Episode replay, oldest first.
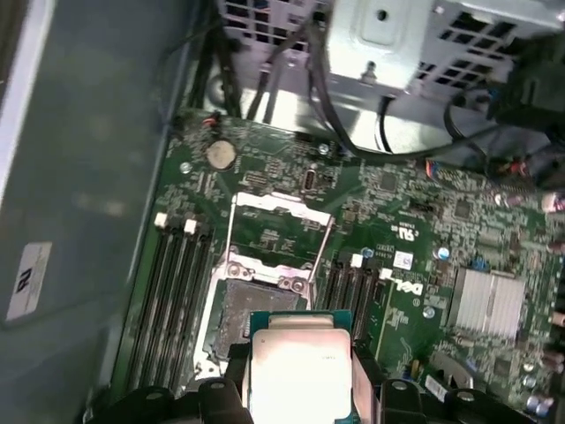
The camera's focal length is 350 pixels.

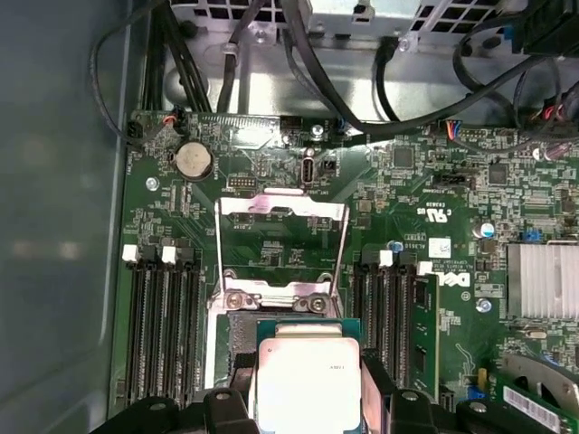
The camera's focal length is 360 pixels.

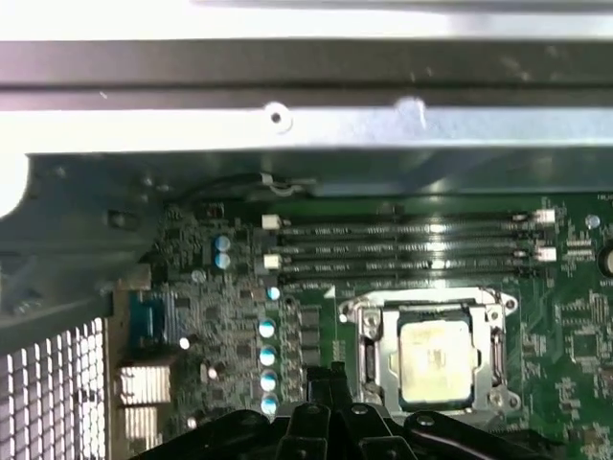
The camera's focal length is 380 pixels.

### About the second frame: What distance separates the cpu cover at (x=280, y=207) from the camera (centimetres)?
Approximately 21.0 cm.

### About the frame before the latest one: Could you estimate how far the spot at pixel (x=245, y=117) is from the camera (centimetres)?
Roughly 21.3 cm from the viewpoint.

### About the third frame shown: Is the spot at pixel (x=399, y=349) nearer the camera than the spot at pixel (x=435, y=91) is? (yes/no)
no

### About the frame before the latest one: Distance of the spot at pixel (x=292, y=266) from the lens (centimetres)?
20.6 cm or so.

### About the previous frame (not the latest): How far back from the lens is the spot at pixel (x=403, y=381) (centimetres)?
Maybe 20.0 cm.

